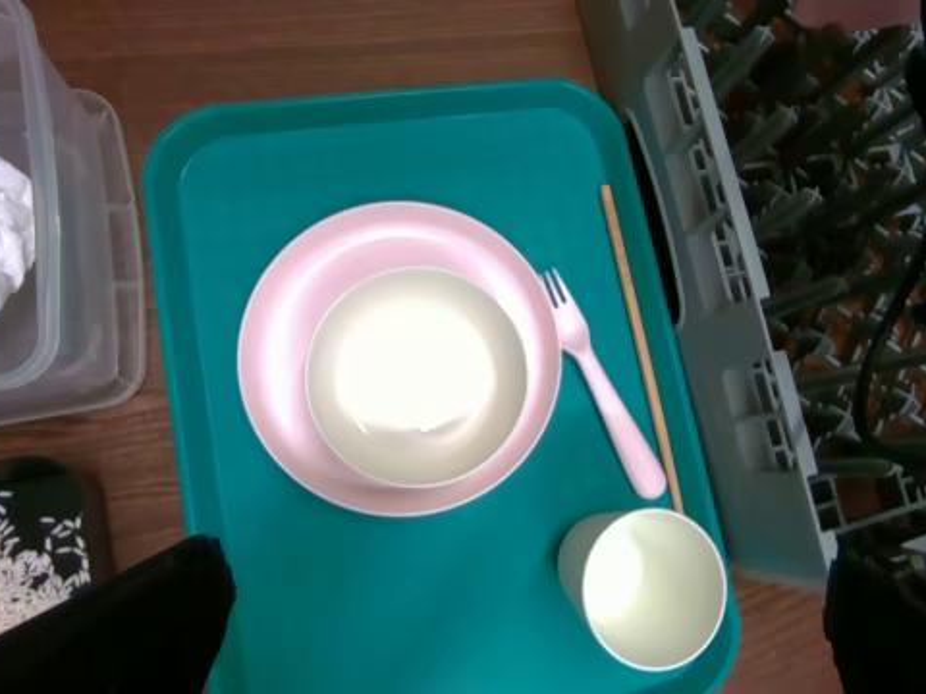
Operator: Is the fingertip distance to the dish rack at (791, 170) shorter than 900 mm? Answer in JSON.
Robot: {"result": true}
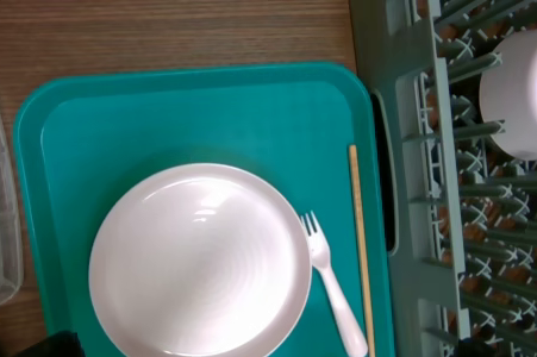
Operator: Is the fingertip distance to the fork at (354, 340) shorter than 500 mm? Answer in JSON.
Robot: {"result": true}
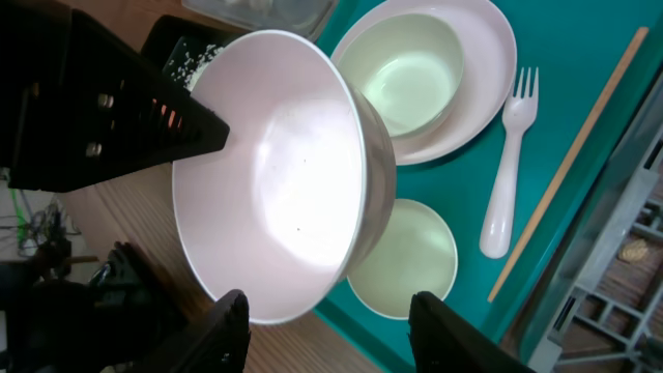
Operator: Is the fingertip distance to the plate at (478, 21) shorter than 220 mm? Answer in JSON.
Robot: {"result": false}
